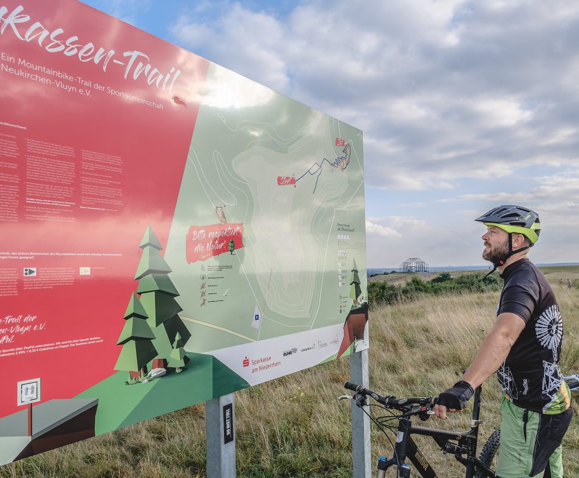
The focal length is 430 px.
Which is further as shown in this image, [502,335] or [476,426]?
[476,426]

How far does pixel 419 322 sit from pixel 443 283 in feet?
30.5

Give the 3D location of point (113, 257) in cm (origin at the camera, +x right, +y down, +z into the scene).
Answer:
(-86, 9, 210)

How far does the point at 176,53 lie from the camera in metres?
2.48

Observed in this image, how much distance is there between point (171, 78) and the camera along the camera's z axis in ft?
7.98

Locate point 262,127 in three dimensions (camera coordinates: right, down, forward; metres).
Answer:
(-0.19, -0.80, 3.04)

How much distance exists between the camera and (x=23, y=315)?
181 cm

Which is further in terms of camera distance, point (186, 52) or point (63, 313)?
point (186, 52)

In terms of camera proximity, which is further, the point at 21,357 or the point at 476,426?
the point at 476,426

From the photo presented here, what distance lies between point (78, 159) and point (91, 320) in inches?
29.9

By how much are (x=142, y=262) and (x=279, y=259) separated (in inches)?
45.4

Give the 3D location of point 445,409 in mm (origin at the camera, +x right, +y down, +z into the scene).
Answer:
(809, 886, 2218)

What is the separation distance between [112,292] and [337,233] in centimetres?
217

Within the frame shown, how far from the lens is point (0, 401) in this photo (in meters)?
1.76

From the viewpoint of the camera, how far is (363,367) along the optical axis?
406 cm

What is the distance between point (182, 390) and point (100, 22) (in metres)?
1.97

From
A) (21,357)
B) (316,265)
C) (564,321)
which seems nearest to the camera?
(21,357)

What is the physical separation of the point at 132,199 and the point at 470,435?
273cm

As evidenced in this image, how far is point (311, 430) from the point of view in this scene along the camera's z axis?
16.6 ft

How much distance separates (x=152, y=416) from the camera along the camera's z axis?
7.26 feet

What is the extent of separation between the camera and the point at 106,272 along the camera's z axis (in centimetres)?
207

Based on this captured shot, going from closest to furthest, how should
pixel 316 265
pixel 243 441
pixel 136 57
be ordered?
pixel 136 57, pixel 316 265, pixel 243 441

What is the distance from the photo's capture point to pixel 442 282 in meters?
20.2
